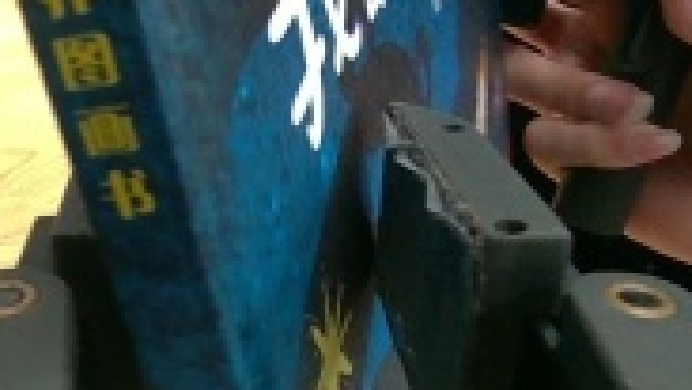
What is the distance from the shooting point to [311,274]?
0.092m

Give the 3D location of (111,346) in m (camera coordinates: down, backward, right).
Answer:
(0.015, -0.082, -0.024)

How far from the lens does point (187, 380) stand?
0.248ft

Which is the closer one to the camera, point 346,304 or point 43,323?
point 43,323

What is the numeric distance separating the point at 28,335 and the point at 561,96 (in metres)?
0.244

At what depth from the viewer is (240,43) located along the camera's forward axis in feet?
0.245

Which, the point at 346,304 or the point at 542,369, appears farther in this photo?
the point at 346,304

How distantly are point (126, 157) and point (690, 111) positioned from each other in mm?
266

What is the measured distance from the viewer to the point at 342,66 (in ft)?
0.343

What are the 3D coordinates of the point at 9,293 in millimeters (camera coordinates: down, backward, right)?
(9, -74, -32)

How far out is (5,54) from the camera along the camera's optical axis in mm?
470

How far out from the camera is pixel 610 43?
11.24 inches

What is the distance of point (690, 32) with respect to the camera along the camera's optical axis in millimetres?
252

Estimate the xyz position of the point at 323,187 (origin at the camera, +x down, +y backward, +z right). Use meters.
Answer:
(-0.001, -0.096, -0.003)

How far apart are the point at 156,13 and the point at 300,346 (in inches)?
1.62

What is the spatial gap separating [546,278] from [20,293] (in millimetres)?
50

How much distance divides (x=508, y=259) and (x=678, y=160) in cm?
24.6

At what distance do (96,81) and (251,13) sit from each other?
2.0 cm

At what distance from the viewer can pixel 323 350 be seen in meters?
0.094

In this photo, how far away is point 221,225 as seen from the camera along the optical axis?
0.071 m
